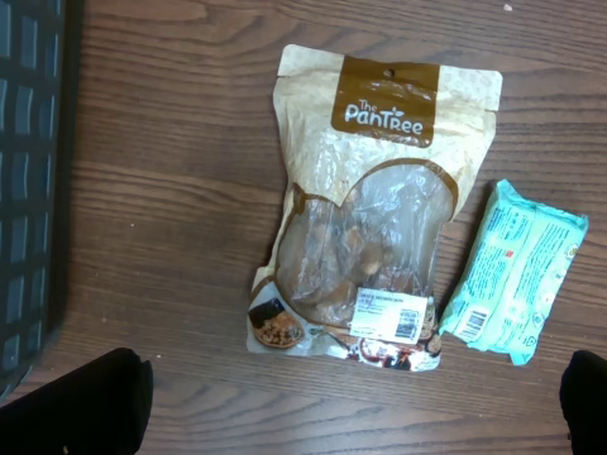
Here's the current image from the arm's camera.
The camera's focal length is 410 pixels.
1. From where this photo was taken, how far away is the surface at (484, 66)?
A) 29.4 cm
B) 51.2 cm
A) 29.4 cm
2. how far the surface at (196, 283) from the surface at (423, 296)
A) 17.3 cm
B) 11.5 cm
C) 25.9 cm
A) 17.3 cm
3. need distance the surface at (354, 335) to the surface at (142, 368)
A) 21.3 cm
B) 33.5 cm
A) 21.3 cm
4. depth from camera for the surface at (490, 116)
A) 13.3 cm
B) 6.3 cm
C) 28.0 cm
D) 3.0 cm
C) 28.0 cm
